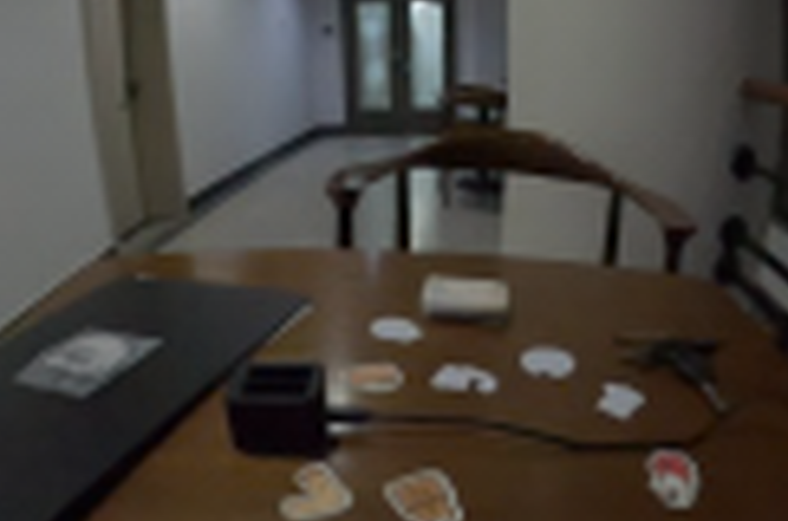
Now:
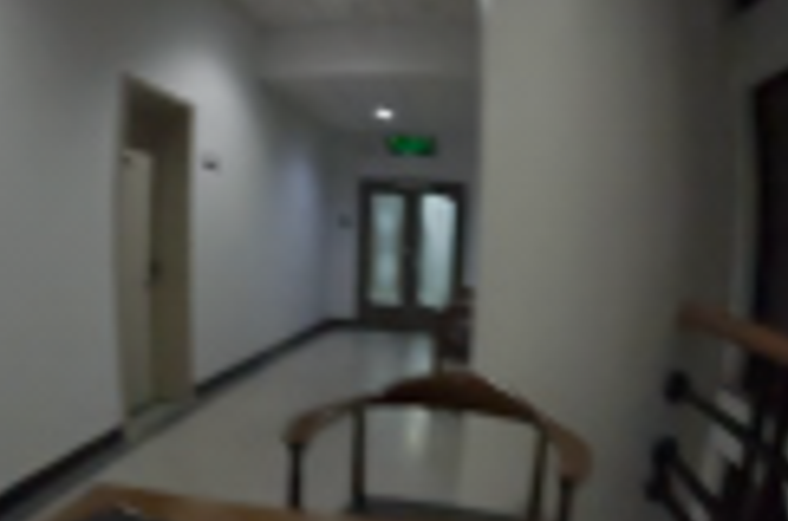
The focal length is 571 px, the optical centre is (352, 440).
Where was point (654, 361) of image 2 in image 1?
[721, 134]
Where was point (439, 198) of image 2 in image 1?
[426, 3]
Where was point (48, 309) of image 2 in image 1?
[20, 139]
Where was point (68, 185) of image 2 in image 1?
[31, 14]
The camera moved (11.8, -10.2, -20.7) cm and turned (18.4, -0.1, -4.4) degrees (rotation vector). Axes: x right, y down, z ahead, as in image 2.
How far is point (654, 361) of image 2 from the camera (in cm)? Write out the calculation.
In image 1: (721, 134)
Lens distortion: too large to triangulate
Estimated depth ≈ 138.3 cm
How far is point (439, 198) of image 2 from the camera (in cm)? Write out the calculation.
In image 1: (426, 3)
Lens distortion: too large to triangulate
Estimated depth ≈ 673.2 cm
